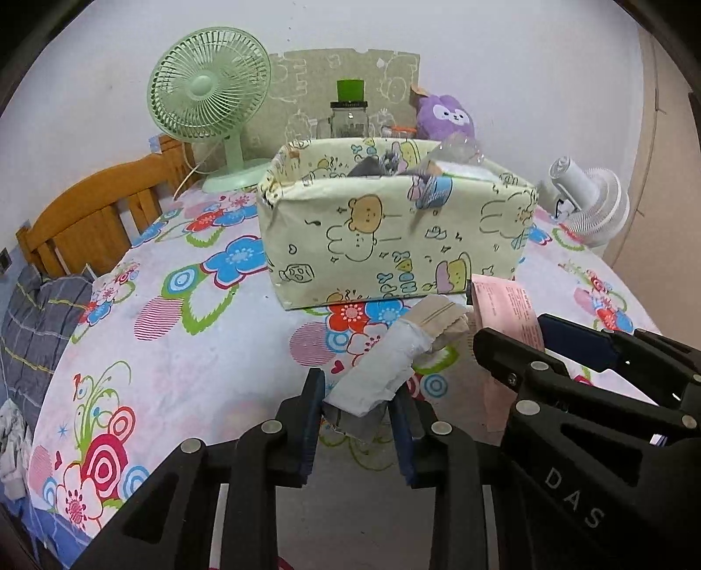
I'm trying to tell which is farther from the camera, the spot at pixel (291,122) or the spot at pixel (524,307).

spot at pixel (291,122)

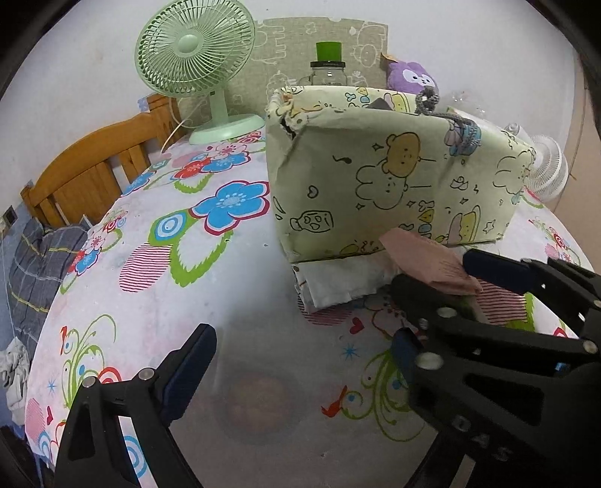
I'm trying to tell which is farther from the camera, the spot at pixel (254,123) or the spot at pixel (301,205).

spot at pixel (254,123)

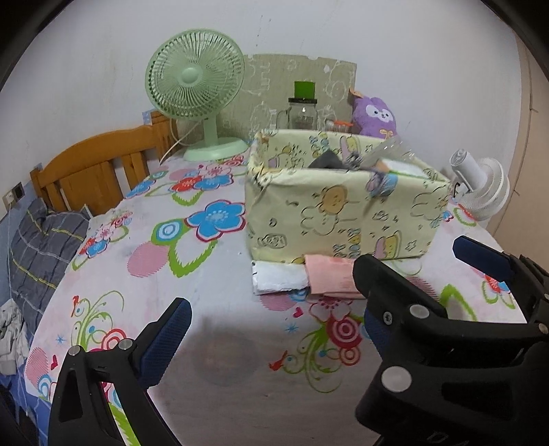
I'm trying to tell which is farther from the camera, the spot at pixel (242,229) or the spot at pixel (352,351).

spot at pixel (242,229)

